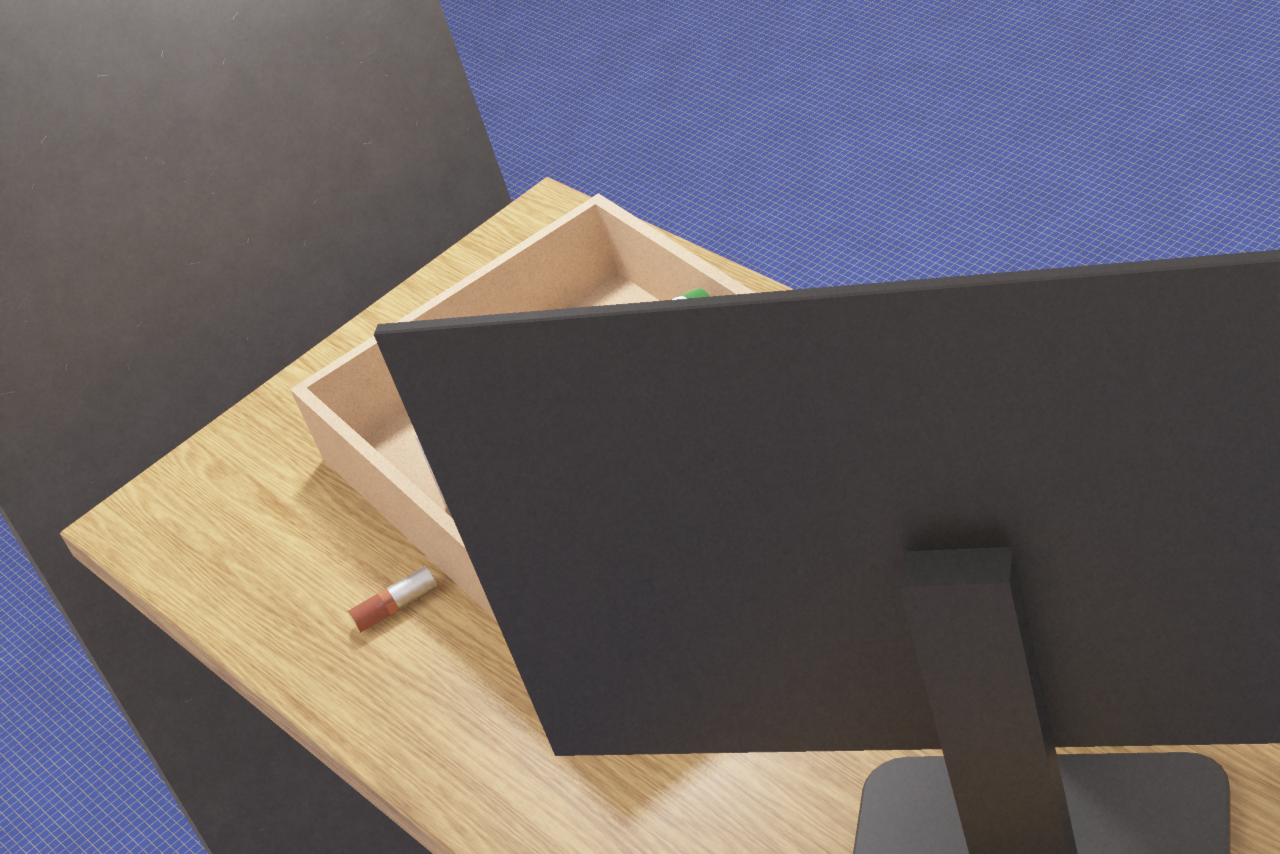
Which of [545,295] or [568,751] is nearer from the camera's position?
[568,751]

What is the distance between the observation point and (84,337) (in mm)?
1870

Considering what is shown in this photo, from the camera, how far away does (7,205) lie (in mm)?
1779

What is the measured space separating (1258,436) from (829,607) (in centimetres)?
25.0

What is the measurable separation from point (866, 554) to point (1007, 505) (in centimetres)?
8.2

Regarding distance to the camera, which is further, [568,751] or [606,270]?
[606,270]

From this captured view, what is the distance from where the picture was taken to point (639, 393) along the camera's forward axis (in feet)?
3.634

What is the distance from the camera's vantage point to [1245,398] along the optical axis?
3.404 feet

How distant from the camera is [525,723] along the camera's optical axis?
151.6 centimetres

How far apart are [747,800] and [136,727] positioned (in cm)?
83.0

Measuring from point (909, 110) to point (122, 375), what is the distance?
1778 millimetres

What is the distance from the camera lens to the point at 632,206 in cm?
340.8

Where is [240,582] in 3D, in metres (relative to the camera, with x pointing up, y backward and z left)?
(-0.117, -1.700, 0.301)

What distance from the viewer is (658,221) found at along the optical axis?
3362 millimetres

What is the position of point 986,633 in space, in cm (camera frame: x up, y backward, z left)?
(-10.4, -114.0, -17.5)

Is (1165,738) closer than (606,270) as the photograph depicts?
Yes

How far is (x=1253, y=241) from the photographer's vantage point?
117.25 inches
